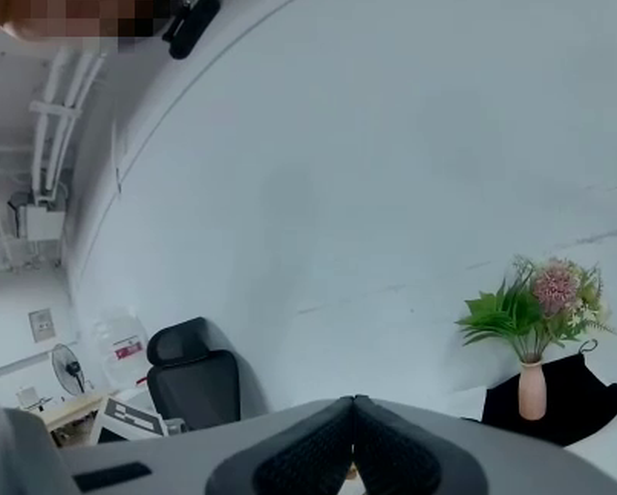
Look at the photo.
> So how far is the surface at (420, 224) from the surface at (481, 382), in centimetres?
40.6 centimetres.
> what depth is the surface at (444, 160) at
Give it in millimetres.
448 millimetres.
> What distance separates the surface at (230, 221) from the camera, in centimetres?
80.3 centimetres.
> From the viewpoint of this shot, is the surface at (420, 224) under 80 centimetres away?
Yes.
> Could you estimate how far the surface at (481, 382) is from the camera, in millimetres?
383 millimetres.
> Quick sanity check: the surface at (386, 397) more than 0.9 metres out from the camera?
No.
